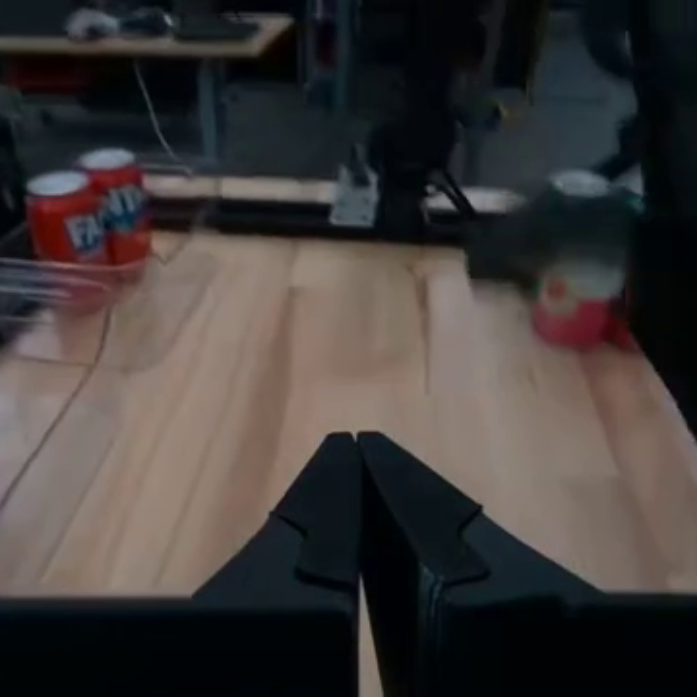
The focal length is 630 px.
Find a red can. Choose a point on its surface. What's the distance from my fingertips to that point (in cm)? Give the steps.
Where the fingertips would meet: at (346, 464), depth ~ 11.0 cm
Red can: at (111, 165), depth ~ 60.9 cm
Forward = object depth - fingertip depth = 60.9 - 11.0 = 49.9 cm
Right of the fingertips ~ -18.3 cm
Down from the fingertips ~ -20.3 cm
Total distance = sqrt(forward**2 + right**2 + down**2) = sqrt(49.9**2 + (-18.3)**2 + (-20.3)**2) = 56.9 cm
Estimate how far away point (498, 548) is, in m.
0.07
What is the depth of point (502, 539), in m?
0.07
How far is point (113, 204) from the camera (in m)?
0.60
